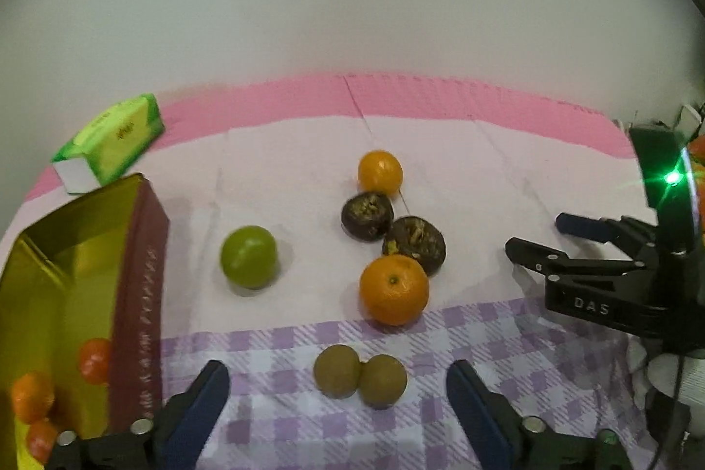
[request] To slide the dark round fruit at 412,236 until it touches the red tomato at 95,350, which way, right or left, must the dark round fruit at 412,236 be pushed as seen in the image?
[A] right [B] left
[reply] B
[request] Which direction, right or left, in the image should the large orange at 393,285 be carried to place it onto the red tomato at 95,350?
[A] right [B] left
[reply] B
[request] Trimming the image from the bottom edge upward, which of the dark round fruit at 412,236 or the red tomato at 95,350 stays visible longer?
[A] the red tomato [B] the dark round fruit
[reply] B
